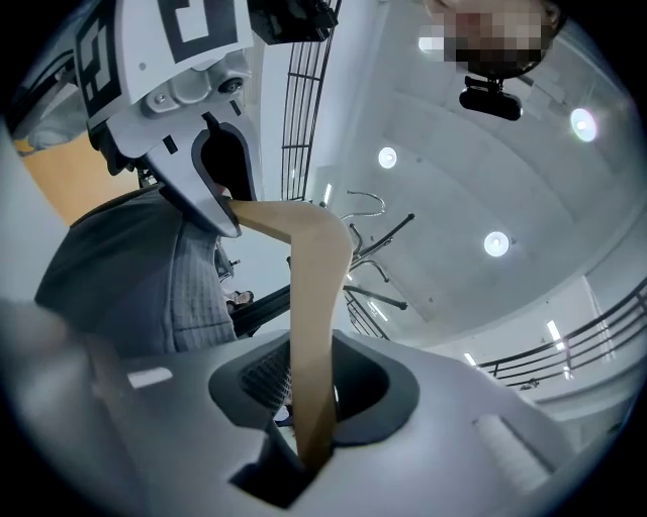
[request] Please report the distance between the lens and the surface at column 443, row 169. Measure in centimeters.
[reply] 304.4 centimeters or so.
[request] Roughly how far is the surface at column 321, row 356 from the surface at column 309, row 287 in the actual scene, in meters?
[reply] 0.045 meters or so.
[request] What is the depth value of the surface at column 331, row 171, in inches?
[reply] Depth: 193.3 inches.
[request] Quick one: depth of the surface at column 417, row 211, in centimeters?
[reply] Depth: 410.7 centimeters.
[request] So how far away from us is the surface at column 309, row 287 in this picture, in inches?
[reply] It's about 4.0 inches away.
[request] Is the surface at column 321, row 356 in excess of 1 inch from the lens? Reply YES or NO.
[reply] YES
